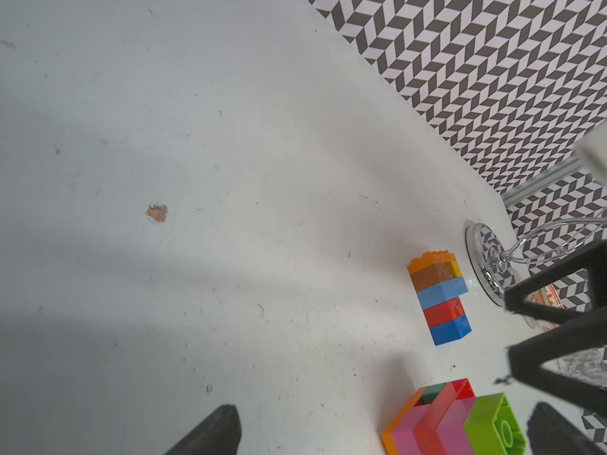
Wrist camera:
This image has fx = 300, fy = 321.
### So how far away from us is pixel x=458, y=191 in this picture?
54cm

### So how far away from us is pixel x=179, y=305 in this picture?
17cm

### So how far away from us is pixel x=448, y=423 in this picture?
17cm

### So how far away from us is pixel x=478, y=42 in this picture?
47cm

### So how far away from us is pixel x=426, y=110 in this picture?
58cm

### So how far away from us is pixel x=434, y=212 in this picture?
43cm

